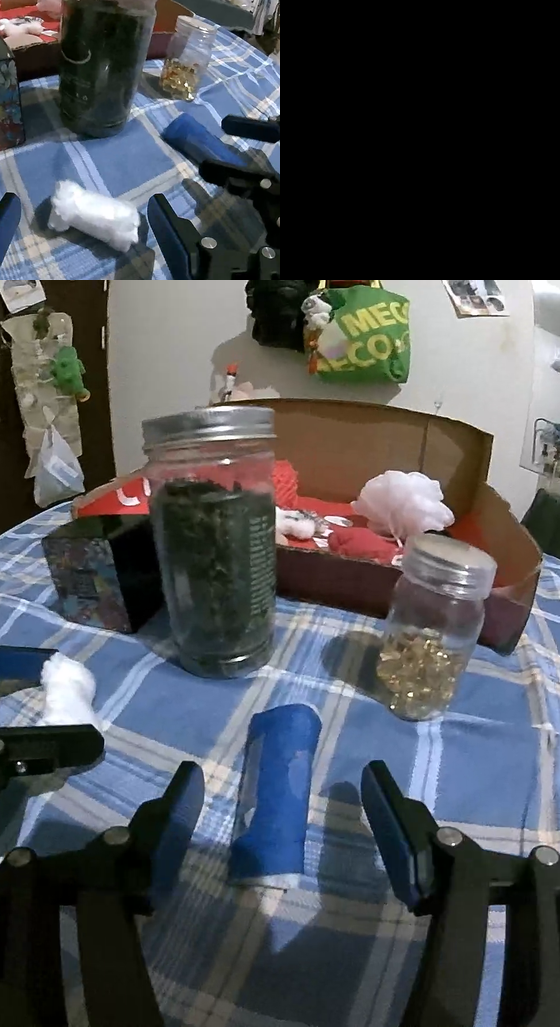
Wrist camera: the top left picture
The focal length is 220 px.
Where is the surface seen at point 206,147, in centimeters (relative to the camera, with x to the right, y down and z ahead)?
(5.1, 0.5, 16.7)

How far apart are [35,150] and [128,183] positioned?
0.07 meters

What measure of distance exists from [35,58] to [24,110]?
0.147 ft

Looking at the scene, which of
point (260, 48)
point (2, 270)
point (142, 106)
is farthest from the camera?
point (260, 48)

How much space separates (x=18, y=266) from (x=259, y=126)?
19.5 cm

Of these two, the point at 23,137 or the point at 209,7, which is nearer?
the point at 23,137

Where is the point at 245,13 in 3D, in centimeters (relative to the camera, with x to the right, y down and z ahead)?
(84.0, -88.9, 132.4)

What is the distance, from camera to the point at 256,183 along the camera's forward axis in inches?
4.85

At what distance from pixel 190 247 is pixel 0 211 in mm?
80

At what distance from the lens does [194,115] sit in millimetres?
211

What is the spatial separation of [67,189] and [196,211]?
8.6 centimetres

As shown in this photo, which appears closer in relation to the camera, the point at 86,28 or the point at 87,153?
the point at 86,28

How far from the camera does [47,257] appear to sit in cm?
9.5

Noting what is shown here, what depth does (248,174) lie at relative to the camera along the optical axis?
0.13 meters

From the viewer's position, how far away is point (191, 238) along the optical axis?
81mm

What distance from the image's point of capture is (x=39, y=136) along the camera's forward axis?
0.469 feet

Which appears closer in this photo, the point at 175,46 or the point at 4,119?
the point at 4,119

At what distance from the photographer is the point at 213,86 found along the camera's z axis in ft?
0.85

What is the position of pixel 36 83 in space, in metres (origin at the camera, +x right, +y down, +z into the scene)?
(-0.087, -0.049, 0.172)

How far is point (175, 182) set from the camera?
0.15 metres

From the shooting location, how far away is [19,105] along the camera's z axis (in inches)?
4.49

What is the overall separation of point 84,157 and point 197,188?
0.08 metres

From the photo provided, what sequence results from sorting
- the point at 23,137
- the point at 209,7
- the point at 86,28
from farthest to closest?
the point at 209,7 > the point at 23,137 > the point at 86,28
